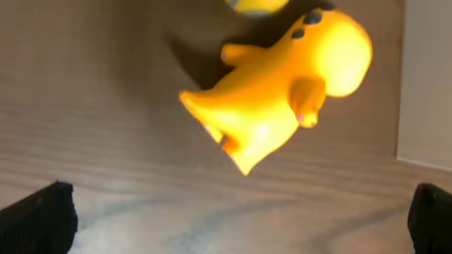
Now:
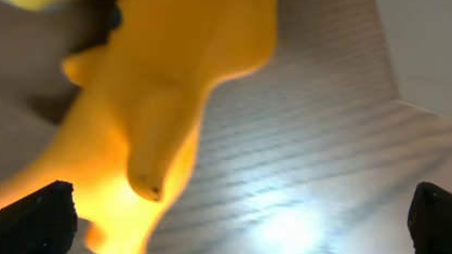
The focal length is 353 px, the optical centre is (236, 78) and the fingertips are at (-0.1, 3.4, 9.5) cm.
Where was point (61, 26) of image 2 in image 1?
[231, 25]
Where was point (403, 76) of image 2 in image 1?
[403, 141]
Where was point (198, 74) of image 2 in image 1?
[330, 82]
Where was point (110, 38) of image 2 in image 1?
[289, 42]
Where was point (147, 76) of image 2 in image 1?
[309, 69]
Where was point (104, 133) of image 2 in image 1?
[276, 88]
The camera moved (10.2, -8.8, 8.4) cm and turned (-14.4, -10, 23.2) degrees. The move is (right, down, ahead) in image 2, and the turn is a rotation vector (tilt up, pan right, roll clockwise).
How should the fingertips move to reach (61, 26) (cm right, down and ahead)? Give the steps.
Match in image 1: (231, 25)
Lens distortion: small
Without the rotation = (231, 25) rotated by (14.4, 10, -23.2) degrees = (252, -76)
Disparity in x = 252 - 61 = 191 px
Pixels from centre = 252 - 236 = 16 px
Depth = (focal length * move right - pixels from centre * move ahead) / disparity = (353 * 10.2 - 16 * 8.4) / 191 = (3600.6 - 134.4) / 191 = 3466.2 / 191 = 18.1 cm
Right of the camera ≈ -9.1 cm
Down from the camera ≈ -2.7 cm
Offset = (right, down, depth) - fingertips = (-9.1, -2.7, 18.1) - (-0.1, 3.4, 9.5) = (-9.0, -6.1, 8.6) cm
Between the fingers? no
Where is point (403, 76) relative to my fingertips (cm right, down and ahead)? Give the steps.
Match in image 1: (403, 141)
Lens distortion: small
Without the rotation = (403, 141) rotated by (14.4, 10, -23.2) degrees = (482, -37)
Disparity in y = -37 - 76 = -113 px
Pixels from centre = -37 - 78 = -115 px
Depth = (focal length * move down - pixels from centre * move ahead) / disparity = (353 * (-8.8) - (-115) * 8.4) / (-113) = (-3106.4 - (-966)) / (-113) = -2140.4 / (-113) = 18.9 cm
Right of the camera = (x - centre x) * depth / focal length = (403 - 236) * 18.9 / 353 = 8.9 cm
Down from the camera = (y - centre y) * depth / focal length = (76 - 78) * 18.9 / 353 = -0.1 cm
Offset = (right, down, depth) - fingertips = (8.9, -0.1, 18.9) - (-0.1, 3.4, 9.5) = (9.0, -3.5, 9.4) cm
Between the fingers? no
